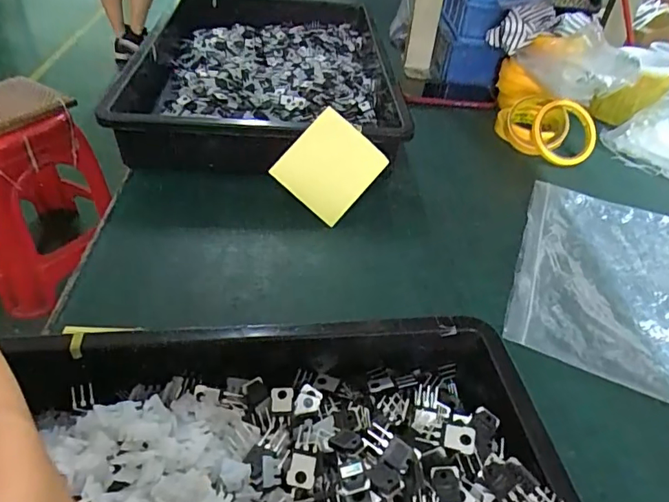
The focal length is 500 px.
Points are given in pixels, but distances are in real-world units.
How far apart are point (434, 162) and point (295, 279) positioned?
0.939 feet

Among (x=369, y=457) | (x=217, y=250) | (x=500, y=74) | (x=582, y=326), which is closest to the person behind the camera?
(x=369, y=457)

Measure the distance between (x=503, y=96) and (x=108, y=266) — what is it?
2.318 ft

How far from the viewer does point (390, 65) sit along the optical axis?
3.465ft

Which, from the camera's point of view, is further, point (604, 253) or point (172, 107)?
point (172, 107)

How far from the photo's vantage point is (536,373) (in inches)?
16.40

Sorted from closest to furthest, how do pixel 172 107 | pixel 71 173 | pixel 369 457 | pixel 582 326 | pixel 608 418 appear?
pixel 369 457, pixel 608 418, pixel 582 326, pixel 172 107, pixel 71 173

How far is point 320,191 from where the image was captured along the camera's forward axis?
0.57m

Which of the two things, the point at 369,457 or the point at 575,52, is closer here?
the point at 369,457

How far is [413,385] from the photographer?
1.155ft

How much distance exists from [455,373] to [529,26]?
2.185ft

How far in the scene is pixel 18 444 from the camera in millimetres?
211

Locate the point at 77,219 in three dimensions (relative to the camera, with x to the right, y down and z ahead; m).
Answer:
(-0.837, -0.102, 1.638)

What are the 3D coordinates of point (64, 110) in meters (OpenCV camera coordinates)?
(-0.674, -0.350, 1.260)

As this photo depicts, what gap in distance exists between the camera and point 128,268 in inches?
19.46

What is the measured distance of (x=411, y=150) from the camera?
0.66 meters

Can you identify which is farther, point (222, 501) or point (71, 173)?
point (71, 173)

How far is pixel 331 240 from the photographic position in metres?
0.56

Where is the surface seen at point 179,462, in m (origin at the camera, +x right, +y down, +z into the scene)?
(-0.088, 0.119, 0.284)

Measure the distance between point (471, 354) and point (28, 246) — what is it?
124.4cm

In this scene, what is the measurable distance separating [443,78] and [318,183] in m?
0.50

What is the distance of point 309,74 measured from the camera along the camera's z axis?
0.84m

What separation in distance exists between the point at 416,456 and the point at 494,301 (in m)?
0.24
